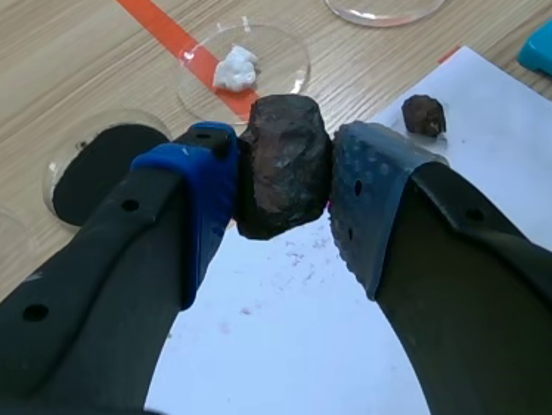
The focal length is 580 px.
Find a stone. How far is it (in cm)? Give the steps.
Pixel: (284, 183)
Edges: (239, 164), (331, 171)
Span in the image = √((331 - 239)² + (171 - 164)²) = 92 px
Actual span ≈ 2.0 cm
Distance from the camera = focal length · actual span / span in the image = 580 · 2.0 / 92 = 12.6 cm
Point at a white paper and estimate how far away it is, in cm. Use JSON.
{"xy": [288, 387], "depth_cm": 27.3}
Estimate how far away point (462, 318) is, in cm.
8.9
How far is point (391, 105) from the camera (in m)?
0.351
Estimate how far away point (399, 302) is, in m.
0.111
